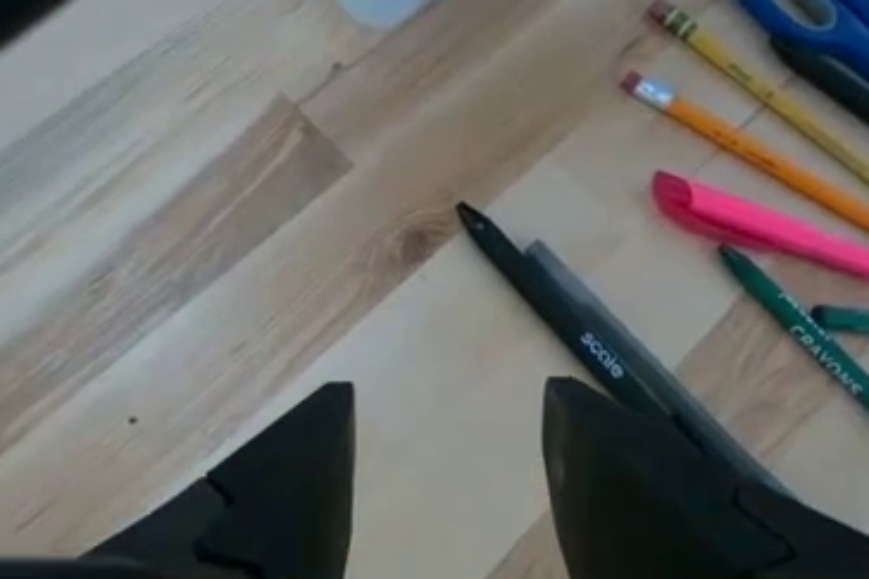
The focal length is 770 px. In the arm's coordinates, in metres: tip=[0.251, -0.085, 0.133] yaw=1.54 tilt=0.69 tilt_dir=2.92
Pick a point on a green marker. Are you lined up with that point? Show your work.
Green marker: pixel (767, 291)
Spot straight below the gripper: (348, 491)
Offset right in the image ≈ 0.151 m
Offset up in the image ≈ 0.070 m
Image right, in the arm's axes = (cos(yaw), sin(yaw)) = (cos(1.54), sin(1.54)) = (0.031, 1.000)
Image up, in the arm's axes = (-sin(yaw), cos(yaw)) = (-1.000, 0.031)
Move = offset right × image right + offset up × image up = 0.151 × (0.031, 1.000) + 0.070 × (-1.000, 0.031) = (-0.065, 0.153) m
Goal = tip + move = (0.251, -0.085) + (-0.065, 0.153) = (0.186, 0.068) m
Length of the move = √((-0.065)² + 0.153²) = 0.166 m
Lined up (within 0.02 m)? 0.166 ≥ 0.02, so no
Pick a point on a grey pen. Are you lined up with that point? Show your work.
Grey pen: pixel (655, 380)
Spot straight below the gripper: (348, 491)
Offset right in the image ≈ 0.106 m
Offset up in the image ≈ 0.037 m
Image right, in the arm's axes = (cos(yaw), sin(yaw)) = (cos(1.54), sin(1.54)) = (0.031, 1.000)
Image up, in the arm's axes = (-sin(yaw), cos(yaw)) = (-1.000, 0.031)
Move = offset right × image right + offset up × image up = 0.106 × (0.031, 1.000) + 0.037 × (-1.000, 0.031) = (-0.034, 0.107) m
Goal = tip + move = (0.251, -0.085) + (-0.034, 0.107) = (0.217, 0.022) m
Length of the move = √((-0.034)² + 0.107²) = 0.112 m
Lined up (within 0.02 m)? 0.112 ≥ 0.02, so no
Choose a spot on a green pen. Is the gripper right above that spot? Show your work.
Green pen: pixel (841, 320)
Spot straight below the gripper: (348, 491)
Offset right in the image ≈ 0.179 m
Offset up in the image ≈ 0.060 m
Image right, in the arm's axes = (cos(yaw), sin(yaw)) = (cos(1.54), sin(1.54)) = (0.031, 1.000)
Image up, in the arm's axes = (-sin(yaw), cos(yaw)) = (-1.000, 0.031)
Move = offset right × image right + offset up × image up = 0.179 × (0.031, 1.000) + 0.060 × (-1.000, 0.031) = (-0.054, 0.181) m
Goal = tip + move = (0.251, -0.085) + (-0.054, 0.181) = (0.197, 0.096) m
Length of the move = √((-0.054)² + 0.181²) = 0.189 m
Lined up (within 0.02 m)? 0.189 ≥ 0.02, so no
